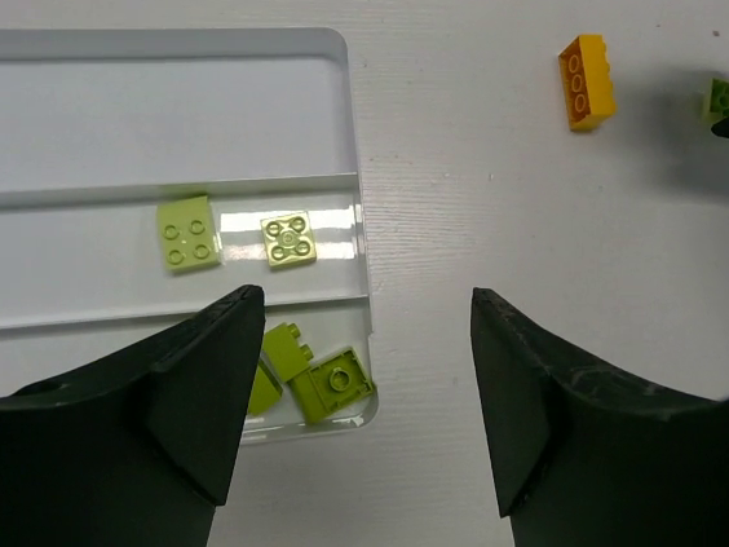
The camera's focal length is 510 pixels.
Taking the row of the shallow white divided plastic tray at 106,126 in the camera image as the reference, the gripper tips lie below it.
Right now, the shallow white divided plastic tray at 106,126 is 11.2 inches from the gripper tips.
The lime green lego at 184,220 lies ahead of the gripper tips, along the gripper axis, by 5.2 inches.
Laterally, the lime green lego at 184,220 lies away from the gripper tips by 4.8 inches left.
